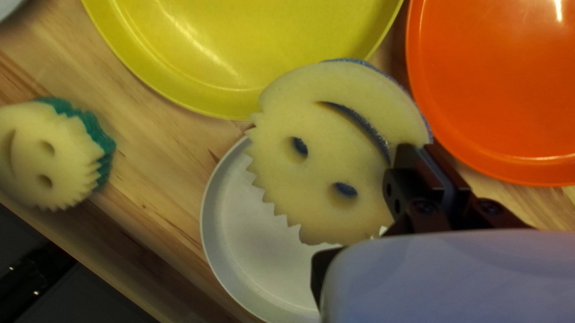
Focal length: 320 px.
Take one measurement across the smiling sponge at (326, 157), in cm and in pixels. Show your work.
Actual span ~ 9.5 cm
Edge pixels: (295, 224), (370, 65)
Span in pixels = sqrt((370 - 295)**2 + (224 - 65)**2) = 176 px
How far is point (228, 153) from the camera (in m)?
0.277
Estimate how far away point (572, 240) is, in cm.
7.7
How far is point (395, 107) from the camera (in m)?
0.143
